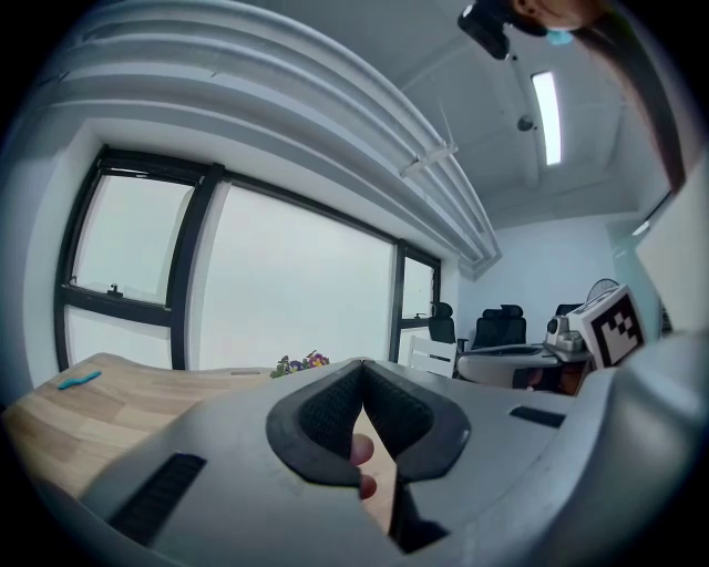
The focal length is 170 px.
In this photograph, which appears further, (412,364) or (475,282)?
(475,282)

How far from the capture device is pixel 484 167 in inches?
77.93

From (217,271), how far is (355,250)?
1.024 meters

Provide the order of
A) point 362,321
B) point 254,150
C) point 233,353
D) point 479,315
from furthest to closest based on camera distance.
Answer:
point 479,315 → point 362,321 → point 233,353 → point 254,150

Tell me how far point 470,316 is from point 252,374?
10.187 ft

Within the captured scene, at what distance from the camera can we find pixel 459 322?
220.4 cm

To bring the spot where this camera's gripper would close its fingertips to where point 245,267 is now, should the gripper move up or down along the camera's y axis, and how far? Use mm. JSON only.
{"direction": "up", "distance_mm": 136}

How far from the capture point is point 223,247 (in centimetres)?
82.0

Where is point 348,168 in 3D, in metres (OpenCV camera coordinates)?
(-0.061, -0.751, 0.991)

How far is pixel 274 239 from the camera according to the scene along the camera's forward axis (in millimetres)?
1013

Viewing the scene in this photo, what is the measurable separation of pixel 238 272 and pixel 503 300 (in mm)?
3391

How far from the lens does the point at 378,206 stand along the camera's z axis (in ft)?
3.757

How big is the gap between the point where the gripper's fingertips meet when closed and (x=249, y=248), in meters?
1.079

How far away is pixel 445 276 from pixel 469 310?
36.84 inches

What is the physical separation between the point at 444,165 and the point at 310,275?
47.39 inches

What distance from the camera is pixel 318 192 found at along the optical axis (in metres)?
1.032

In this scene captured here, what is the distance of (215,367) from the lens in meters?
0.742

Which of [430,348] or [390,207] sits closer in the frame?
[430,348]

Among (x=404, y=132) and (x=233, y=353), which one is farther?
(x=233, y=353)

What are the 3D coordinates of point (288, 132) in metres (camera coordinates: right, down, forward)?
(-0.395, -0.854, 0.727)

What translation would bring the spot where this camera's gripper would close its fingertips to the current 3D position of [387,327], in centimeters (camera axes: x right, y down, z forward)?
(28.6, 40.6, 149.7)

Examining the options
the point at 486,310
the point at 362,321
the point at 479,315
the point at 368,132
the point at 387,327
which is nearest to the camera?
the point at 368,132

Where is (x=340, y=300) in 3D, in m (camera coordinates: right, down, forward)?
(-0.133, 0.156, 1.306)

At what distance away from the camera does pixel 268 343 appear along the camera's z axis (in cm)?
95.3

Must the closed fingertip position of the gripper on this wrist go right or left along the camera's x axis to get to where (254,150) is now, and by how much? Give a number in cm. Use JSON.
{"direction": "left", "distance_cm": 53.4}

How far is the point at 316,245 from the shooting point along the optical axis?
1.201 metres

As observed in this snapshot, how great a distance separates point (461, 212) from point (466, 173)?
5.329ft
